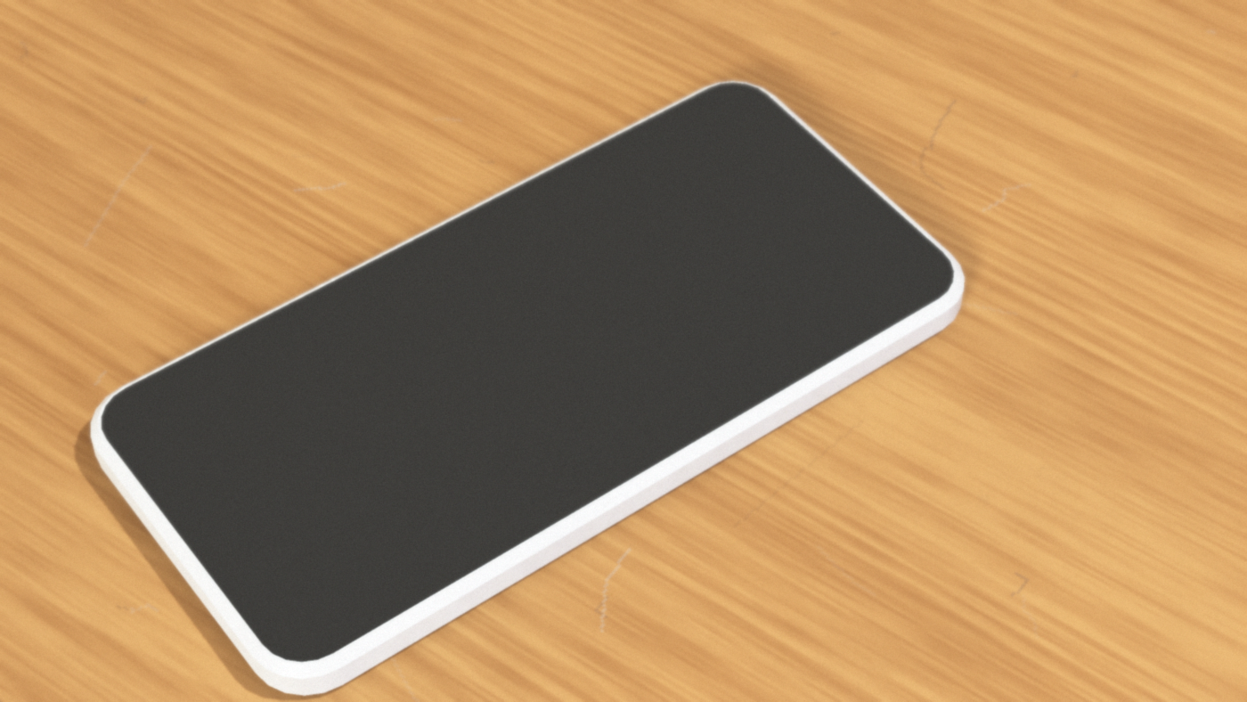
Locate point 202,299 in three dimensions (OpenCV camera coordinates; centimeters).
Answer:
(-7.8, -0.9, 44.3)

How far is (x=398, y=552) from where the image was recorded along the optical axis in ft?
1.302

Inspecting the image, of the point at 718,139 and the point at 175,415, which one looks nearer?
the point at 175,415

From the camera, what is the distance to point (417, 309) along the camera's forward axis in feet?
1.415

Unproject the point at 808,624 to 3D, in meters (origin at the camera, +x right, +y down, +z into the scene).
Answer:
(0.031, 0.045, 0.398)

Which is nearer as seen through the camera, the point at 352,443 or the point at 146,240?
the point at 352,443

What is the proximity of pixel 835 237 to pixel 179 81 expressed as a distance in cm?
13.7

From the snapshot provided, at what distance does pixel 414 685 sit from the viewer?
39.0 centimetres

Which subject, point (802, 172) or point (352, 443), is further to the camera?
point (802, 172)

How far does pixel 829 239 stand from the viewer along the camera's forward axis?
0.443m

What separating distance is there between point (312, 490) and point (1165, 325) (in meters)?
0.159

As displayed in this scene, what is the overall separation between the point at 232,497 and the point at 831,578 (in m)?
0.101

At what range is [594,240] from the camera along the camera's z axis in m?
0.442

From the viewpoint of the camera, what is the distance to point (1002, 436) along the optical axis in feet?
1.392

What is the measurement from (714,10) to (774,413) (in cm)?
11.2

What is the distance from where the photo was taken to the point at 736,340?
427 mm

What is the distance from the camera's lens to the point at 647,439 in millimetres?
412

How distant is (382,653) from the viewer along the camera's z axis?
1.278 ft

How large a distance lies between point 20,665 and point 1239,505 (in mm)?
207

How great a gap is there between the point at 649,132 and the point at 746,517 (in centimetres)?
8.7

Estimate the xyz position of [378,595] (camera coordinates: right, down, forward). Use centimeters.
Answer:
(-4.0, 4.0, 39.1)
